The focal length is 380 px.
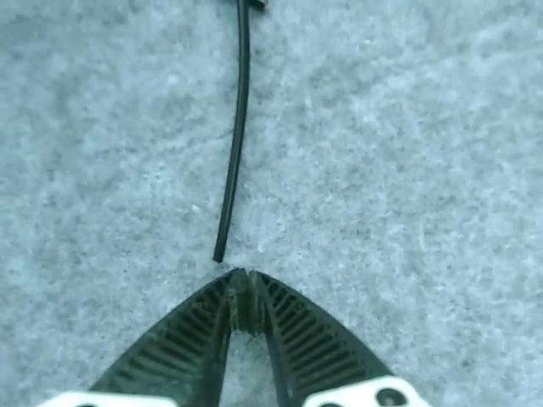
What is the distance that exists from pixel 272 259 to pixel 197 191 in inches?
1.30

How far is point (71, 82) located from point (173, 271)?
70 millimetres

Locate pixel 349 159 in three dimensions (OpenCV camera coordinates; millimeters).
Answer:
(21, -14, 120)

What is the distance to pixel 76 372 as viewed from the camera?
132 millimetres

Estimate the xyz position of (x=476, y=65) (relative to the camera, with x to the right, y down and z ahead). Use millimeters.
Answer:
(58, -41, 114)

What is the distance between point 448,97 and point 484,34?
21 mm

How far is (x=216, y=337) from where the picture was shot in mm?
93

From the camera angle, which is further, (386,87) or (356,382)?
(386,87)

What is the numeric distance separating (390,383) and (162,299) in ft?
0.262

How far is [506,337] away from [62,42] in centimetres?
17.0

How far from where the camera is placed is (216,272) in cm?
12.6

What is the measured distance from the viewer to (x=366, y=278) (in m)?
0.122

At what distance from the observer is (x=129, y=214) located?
0.416 feet

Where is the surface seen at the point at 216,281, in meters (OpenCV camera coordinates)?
(-0.019, 0.023, 0.111)

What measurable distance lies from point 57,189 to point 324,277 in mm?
93

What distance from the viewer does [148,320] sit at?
0.129 m

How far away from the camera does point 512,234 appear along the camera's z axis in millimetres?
117

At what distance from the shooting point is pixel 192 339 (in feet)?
0.298

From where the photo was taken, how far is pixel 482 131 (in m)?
0.116

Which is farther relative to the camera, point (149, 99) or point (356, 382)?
point (149, 99)

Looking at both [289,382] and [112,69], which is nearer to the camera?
[289,382]
